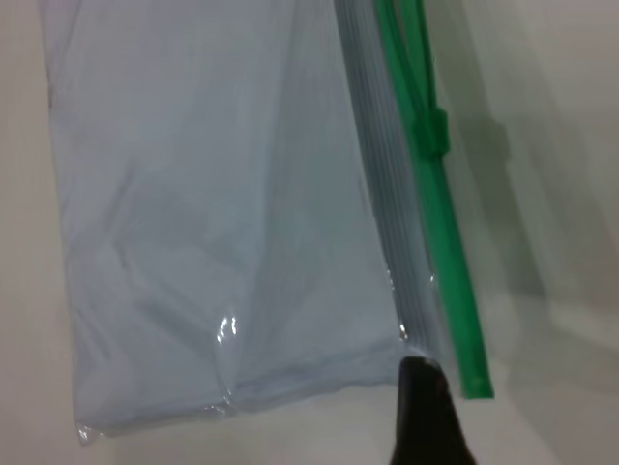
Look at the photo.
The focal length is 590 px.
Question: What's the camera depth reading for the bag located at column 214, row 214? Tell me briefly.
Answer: Roughly 24 cm.

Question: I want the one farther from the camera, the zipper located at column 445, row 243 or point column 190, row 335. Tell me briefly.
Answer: Point column 190, row 335 is further.

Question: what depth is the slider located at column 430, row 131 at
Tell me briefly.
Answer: About 14 cm.

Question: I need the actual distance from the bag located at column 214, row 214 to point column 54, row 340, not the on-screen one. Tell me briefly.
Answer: My estimate is 16 cm.

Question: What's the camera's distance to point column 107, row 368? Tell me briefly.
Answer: Depth: 29 cm.

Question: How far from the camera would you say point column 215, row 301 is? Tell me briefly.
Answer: About 24 cm from the camera.

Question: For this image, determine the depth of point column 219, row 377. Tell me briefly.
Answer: That's 24 cm.

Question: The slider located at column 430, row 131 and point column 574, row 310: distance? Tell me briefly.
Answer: ~6 cm

